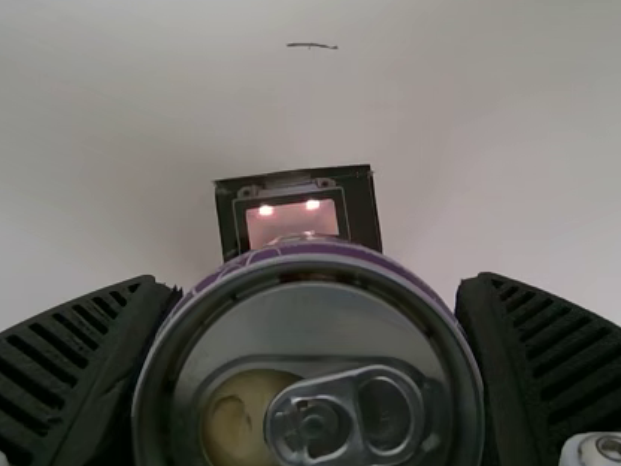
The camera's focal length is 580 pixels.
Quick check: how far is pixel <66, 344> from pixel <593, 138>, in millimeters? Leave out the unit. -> 257
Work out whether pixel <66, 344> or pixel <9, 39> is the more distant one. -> pixel <9, 39>
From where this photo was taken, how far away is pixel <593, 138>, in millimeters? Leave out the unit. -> 273
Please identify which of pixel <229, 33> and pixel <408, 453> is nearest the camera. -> pixel <408, 453>
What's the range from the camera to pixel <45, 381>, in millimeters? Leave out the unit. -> 91
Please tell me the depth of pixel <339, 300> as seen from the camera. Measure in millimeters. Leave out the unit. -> 98
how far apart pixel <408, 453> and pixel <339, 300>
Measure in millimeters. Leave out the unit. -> 27
